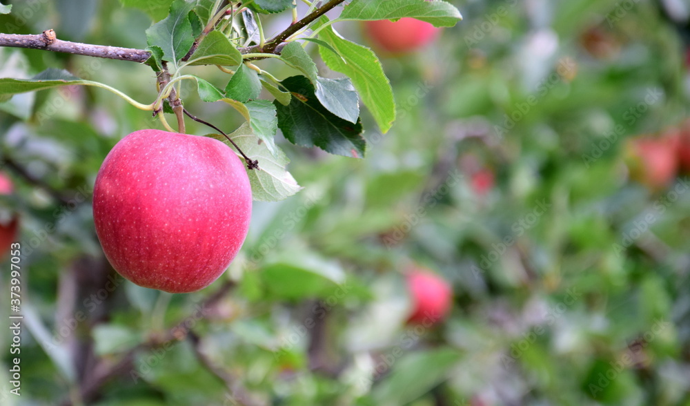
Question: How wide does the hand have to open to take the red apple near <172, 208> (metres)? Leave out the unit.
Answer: 0.077

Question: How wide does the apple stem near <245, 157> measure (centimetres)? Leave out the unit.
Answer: 0.2

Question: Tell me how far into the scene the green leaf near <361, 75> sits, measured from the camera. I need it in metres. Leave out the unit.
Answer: 0.471

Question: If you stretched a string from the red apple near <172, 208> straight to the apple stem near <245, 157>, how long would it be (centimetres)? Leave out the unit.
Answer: 4.7

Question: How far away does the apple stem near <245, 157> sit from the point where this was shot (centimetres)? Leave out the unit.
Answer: 46.5

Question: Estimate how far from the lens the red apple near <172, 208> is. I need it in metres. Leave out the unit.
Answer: 0.440

